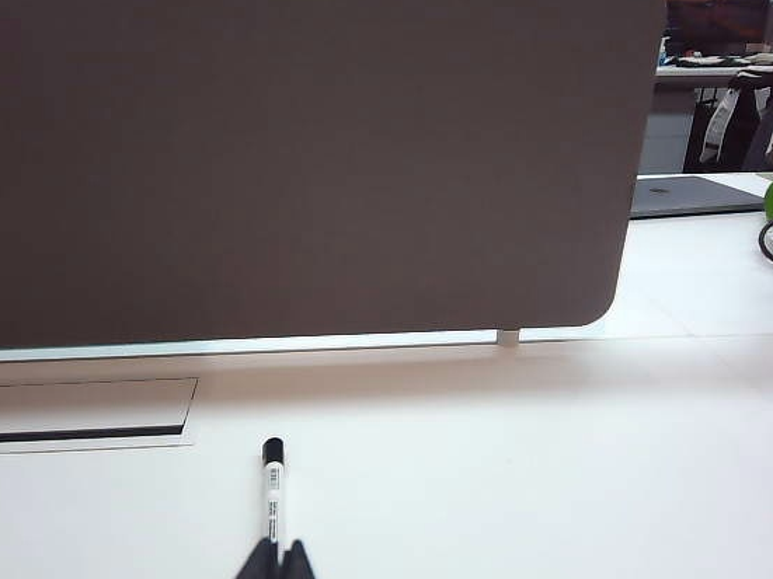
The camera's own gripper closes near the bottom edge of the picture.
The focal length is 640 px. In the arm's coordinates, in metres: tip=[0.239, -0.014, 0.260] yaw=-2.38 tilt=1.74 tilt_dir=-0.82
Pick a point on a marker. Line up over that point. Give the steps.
Marker: at (272, 487)
Where the gripper would land: below the image
Offset right in the image ≈ -0.047 m
Offset up in the image ≈ 0.300 m
Image right, in the arm's axes = (cos(yaw), sin(yaw)) = (cos(-2.38), sin(-2.38)) = (-0.724, -0.690)
Image up, in the arm's axes = (-sin(yaw), cos(yaw)) = (0.690, -0.724)
Move = offset right × image right + offset up × image up = -0.047 × (-0.724, -0.690) + 0.300 × (0.690, -0.724) = (0.241, -0.185) m
Goal = tip + move = (0.239, -0.014) + (0.241, -0.185) = (0.480, -0.199) m
Length of the move = √(0.241² + (-0.185)²) = 0.304 m
Lined up before the move (within 0.02 m)? 0.304 ≥ 0.02, so no
